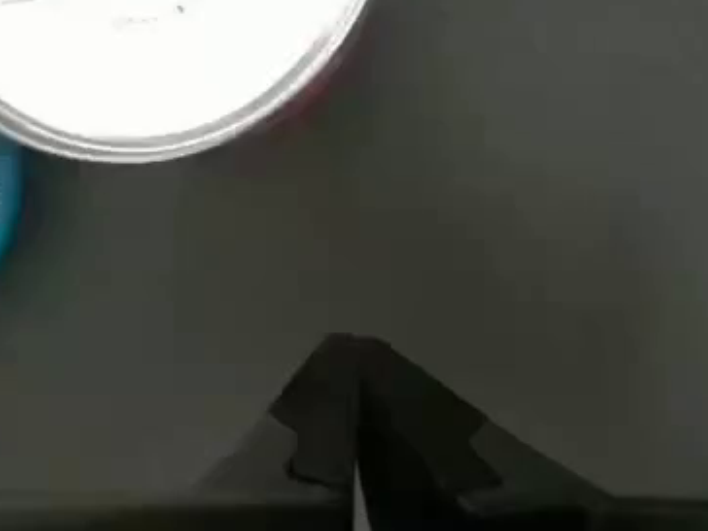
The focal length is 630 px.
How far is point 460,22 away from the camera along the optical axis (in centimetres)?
12.0

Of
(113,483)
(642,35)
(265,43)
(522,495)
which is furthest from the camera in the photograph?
(113,483)

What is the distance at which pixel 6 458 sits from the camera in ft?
0.470

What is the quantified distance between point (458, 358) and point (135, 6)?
0.299 feet

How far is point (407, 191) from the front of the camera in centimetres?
12.7

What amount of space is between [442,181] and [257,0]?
0.055 metres

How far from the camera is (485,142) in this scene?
0.408 ft

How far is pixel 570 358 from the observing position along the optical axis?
134 mm

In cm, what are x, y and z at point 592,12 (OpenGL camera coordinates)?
(4.4, 4.7, -11.9)

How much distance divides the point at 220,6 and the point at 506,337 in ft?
0.281

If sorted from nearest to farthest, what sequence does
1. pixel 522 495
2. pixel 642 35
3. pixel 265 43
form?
pixel 522 495
pixel 265 43
pixel 642 35

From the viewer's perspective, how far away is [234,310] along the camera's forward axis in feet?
0.438

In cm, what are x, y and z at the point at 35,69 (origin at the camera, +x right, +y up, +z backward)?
(-4.6, 2.8, -8.6)

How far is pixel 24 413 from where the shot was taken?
140 mm

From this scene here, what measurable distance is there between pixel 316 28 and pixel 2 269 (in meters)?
0.093

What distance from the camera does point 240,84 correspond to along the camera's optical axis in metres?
0.086

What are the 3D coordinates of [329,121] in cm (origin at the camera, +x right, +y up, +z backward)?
(-0.5, 2.9, -12.4)

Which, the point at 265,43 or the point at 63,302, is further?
the point at 63,302

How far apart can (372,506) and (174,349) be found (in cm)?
6.4

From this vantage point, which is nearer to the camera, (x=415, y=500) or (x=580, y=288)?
(x=415, y=500)

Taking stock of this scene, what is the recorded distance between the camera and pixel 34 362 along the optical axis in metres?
0.138

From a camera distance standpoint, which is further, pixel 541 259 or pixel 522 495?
pixel 541 259

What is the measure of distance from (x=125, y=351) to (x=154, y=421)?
0.018m
